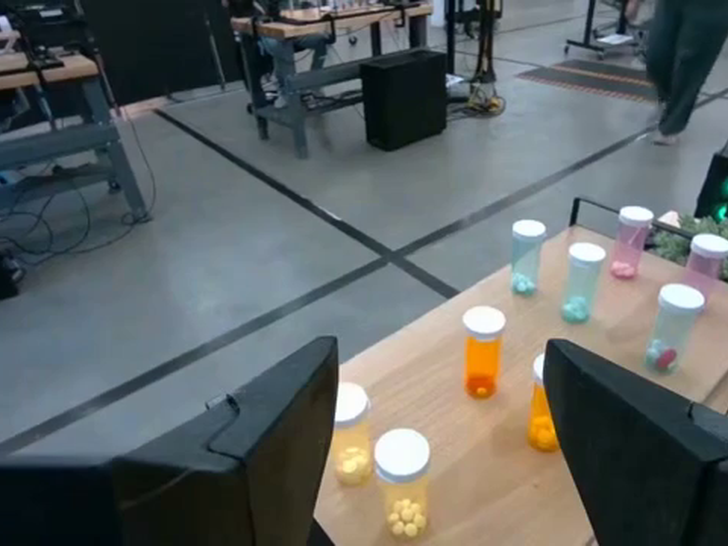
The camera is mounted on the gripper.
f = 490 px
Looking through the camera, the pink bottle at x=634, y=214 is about 41.8 cm away.
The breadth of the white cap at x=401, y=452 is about 2.5 cm.
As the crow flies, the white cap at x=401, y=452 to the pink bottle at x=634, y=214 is 30.6 cm.
